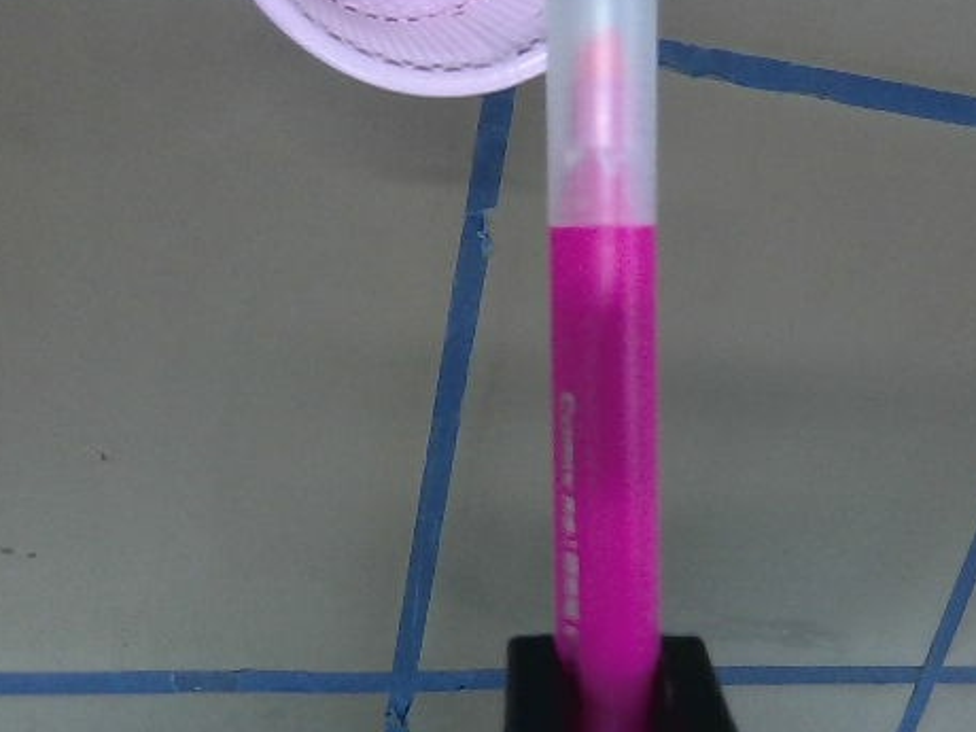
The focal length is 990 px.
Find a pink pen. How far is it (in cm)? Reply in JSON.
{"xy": [601, 1], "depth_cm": 13.6}
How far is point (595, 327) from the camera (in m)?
0.14
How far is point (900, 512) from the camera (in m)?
0.39
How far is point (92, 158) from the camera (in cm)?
27.6
